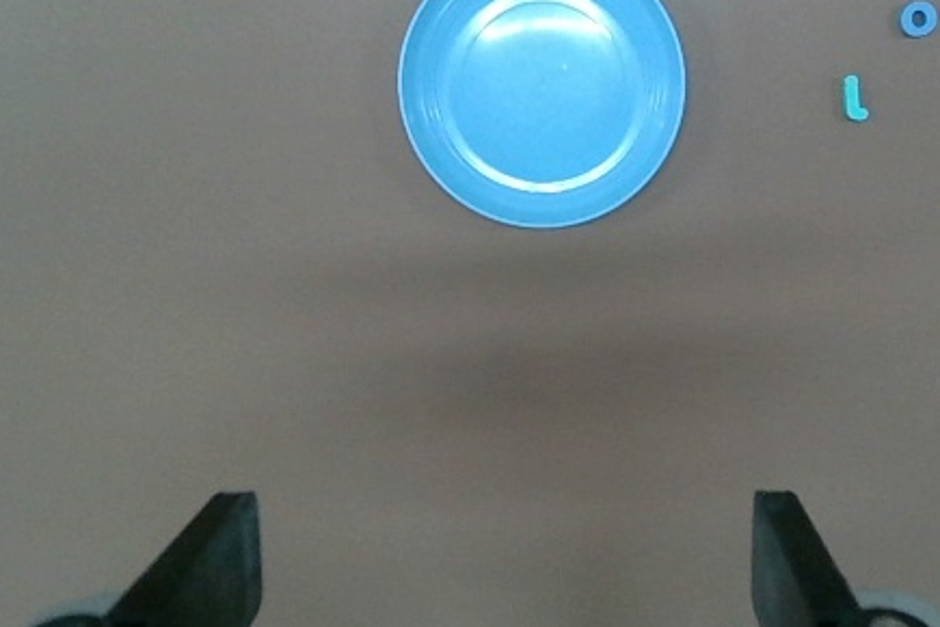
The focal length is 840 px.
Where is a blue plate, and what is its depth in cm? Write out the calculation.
Pixel: (543, 63)
Endpoints: (398, 83), (683, 83)
Span in pixels = 683 − 398 = 285 px
Real span ≈ 19.7 cm
Distance from the camera = focal length × real span ÷ span in pixels = 840 × 19.7 ÷ 285 = 58.1 cm
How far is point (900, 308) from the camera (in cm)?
61.9
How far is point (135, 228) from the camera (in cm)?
61.9
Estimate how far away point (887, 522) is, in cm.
64.3
